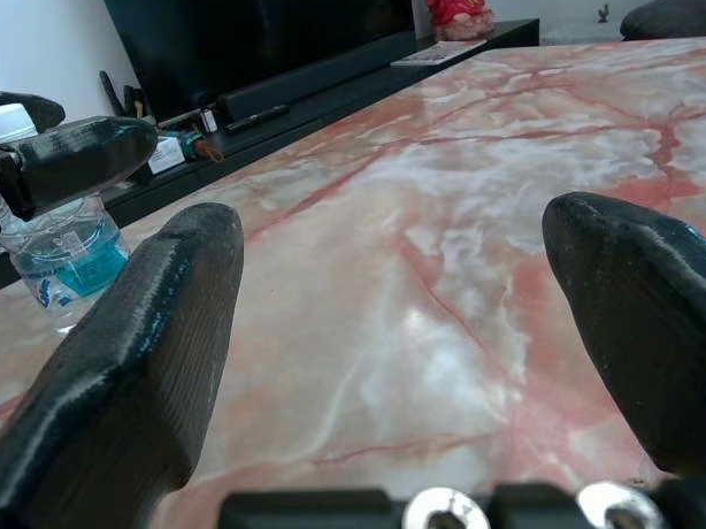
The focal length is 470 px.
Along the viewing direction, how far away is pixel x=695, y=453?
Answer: 63mm
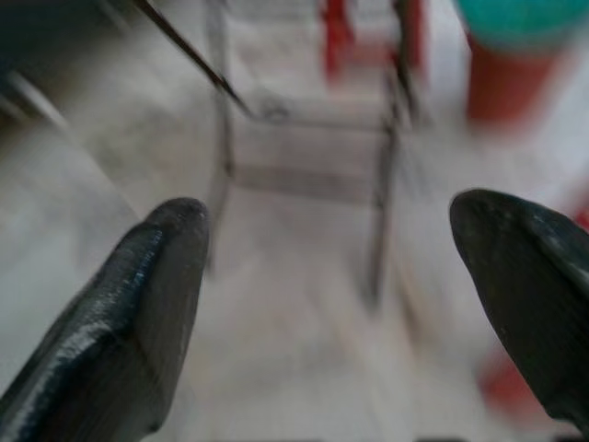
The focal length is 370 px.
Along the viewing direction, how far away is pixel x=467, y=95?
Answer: 976mm
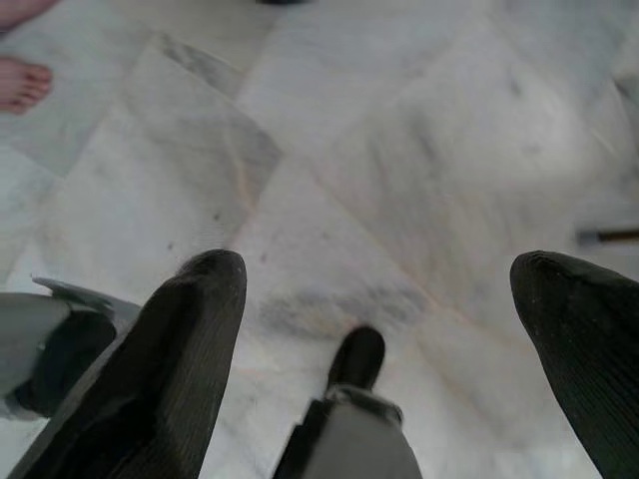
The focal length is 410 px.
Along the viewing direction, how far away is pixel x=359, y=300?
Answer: 655mm
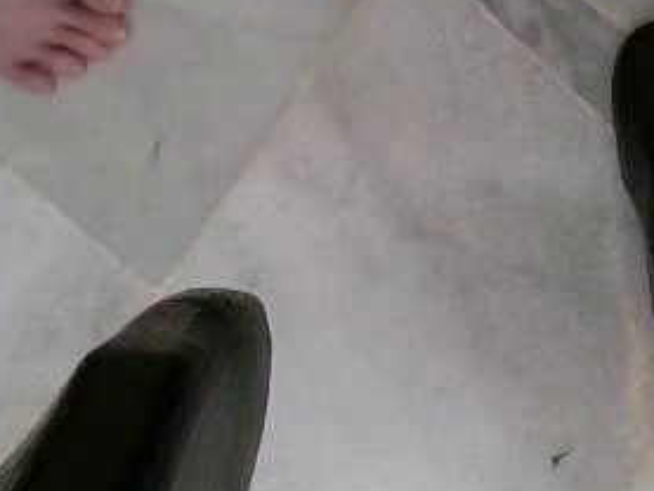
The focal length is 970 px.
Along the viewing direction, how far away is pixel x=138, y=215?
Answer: 678mm
